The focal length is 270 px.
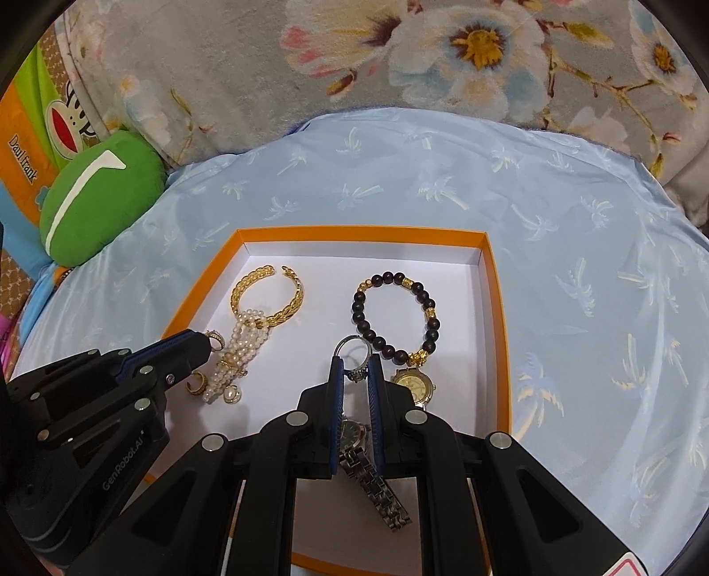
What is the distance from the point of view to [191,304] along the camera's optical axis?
0.179 m

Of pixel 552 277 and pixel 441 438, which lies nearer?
pixel 441 438

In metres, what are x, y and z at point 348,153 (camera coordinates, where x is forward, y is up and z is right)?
(0.299, 0.174, -0.009)

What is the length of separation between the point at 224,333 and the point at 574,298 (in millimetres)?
267

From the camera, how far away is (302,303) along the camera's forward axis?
0.643 ft

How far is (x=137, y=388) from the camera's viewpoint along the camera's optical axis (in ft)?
0.259

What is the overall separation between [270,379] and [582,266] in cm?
25.6

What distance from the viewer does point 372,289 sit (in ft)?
0.638

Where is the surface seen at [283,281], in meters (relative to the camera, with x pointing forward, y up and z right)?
(0.213, 0.013, -0.057)

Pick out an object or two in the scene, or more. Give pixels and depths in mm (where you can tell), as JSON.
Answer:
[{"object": "dark bead bracelet", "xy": [359, 317]}, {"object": "gold bangle", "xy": [290, 306]}, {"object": "gold watch", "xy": [414, 383]}, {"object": "small gold ring", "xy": [197, 381]}, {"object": "silver watch", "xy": [376, 483]}, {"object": "orange tray", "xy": [500, 336], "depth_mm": 128}]

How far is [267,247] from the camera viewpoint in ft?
0.753

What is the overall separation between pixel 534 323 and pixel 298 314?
16.4 cm

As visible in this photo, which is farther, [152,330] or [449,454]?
[152,330]

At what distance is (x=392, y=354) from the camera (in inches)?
6.16

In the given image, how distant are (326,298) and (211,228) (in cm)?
19.5

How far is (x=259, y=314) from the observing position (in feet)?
0.623

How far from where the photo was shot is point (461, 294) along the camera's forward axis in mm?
180

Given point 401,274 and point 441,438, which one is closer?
point 441,438
